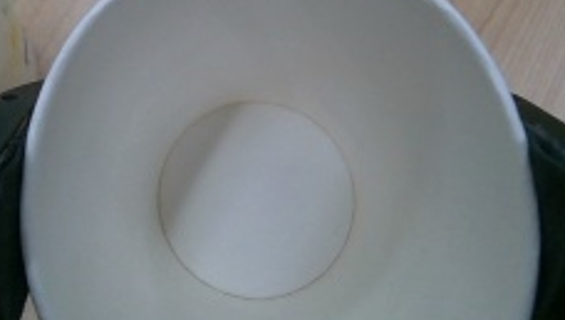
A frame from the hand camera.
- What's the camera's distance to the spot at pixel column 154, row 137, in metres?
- 0.115 m
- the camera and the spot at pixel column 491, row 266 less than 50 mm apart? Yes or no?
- No
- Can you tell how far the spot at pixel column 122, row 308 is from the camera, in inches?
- 3.4 in
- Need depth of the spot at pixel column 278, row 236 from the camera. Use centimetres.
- 13.3 cm
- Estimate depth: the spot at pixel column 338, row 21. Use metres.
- 0.089 m
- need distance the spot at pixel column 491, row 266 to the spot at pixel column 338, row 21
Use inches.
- 1.7 in
